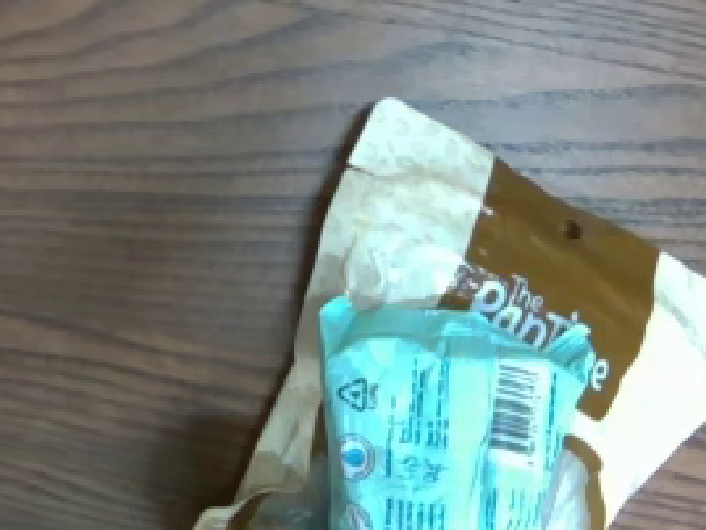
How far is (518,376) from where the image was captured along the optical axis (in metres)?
0.250

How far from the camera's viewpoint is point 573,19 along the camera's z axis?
297mm

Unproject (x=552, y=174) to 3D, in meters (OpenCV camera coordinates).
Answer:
(0.069, -0.032, 0.300)

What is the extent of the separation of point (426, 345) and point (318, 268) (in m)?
0.044

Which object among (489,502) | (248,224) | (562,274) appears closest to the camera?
(489,502)

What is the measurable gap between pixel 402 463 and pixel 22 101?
6.93 inches

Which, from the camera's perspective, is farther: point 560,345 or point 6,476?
point 6,476

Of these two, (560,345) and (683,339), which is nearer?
(560,345)

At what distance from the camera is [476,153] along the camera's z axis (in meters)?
0.280

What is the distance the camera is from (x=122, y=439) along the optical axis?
0.974 ft

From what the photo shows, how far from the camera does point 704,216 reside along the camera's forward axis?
30.4cm

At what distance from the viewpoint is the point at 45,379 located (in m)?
0.294

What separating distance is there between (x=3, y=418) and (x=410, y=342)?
0.148 metres

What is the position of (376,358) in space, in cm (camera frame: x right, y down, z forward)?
(0.6, 2.7, 25.0)

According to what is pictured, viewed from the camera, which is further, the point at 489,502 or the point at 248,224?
the point at 248,224

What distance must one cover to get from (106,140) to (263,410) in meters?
0.109

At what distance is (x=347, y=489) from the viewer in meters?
0.243

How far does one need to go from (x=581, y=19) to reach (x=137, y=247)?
0.570ft

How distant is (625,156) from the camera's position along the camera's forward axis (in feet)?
0.989

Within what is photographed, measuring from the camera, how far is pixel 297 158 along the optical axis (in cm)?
29.4

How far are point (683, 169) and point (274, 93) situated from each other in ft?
0.477

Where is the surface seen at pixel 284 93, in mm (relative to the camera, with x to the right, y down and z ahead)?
(-24, -60, 292)

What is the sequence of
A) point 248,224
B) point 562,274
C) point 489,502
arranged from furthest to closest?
point 248,224 > point 562,274 > point 489,502
